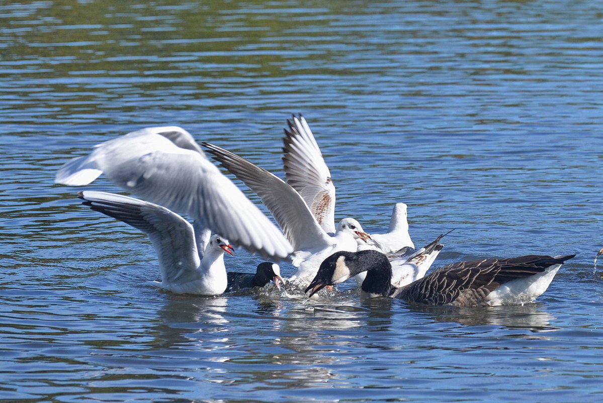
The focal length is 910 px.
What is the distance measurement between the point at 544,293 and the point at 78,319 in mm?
4962

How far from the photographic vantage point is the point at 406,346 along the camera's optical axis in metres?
8.09

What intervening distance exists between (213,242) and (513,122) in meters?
9.32

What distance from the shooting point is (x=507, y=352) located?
7.82 metres

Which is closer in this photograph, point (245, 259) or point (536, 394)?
point (536, 394)

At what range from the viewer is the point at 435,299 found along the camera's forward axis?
963cm

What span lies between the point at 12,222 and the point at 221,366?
19.8 feet

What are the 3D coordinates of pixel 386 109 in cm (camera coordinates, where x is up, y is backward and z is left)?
(190, -1884, -176)

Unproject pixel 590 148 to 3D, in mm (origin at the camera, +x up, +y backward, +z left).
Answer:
(918, -15688, -4979)

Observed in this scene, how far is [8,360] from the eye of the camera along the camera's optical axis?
7.84 meters

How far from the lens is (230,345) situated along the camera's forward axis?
820 centimetres

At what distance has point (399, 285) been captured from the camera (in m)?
10.9

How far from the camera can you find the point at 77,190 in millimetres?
14500

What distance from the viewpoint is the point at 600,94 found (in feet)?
64.0

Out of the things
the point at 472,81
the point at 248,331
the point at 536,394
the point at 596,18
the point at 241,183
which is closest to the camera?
the point at 536,394

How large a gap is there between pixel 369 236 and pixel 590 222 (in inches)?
120

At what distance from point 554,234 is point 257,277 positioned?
13.0ft

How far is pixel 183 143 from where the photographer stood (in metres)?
9.54

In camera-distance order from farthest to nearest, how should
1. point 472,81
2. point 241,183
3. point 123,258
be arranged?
point 472,81, point 241,183, point 123,258

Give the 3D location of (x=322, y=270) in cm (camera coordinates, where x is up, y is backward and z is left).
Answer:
(-75, -988, -22)

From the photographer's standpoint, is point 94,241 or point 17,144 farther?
point 17,144

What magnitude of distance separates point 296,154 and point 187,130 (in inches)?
213

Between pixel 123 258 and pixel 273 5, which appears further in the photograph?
pixel 273 5
